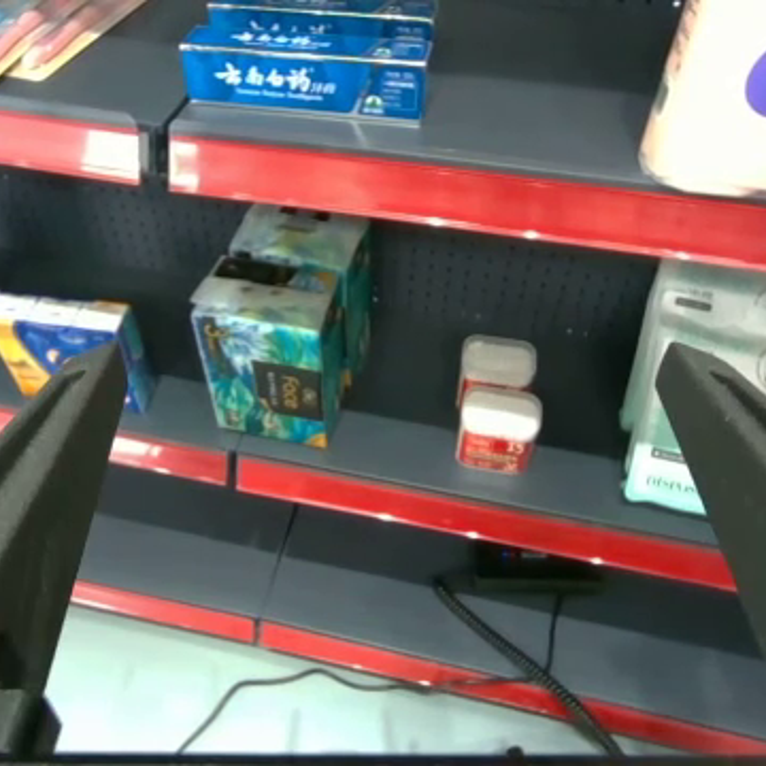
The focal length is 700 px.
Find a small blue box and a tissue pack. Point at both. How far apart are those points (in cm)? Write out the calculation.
Small blue box: at (318, 73), depth: about 49.7 cm
Tissue pack: at (267, 315), depth: about 66.2 cm
Gap in the image plane: about 16.5 cm
Depth gap = 66.2 - 49.7 = 16.5 cm
Straight-line distance = sqrt(gap in the image plane^2 + depth gap^2) = sqrt(16.5^2 + 16.5^2) = 23.3 cm
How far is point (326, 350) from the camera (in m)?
0.693
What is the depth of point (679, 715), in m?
0.985
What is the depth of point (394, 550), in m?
1.083
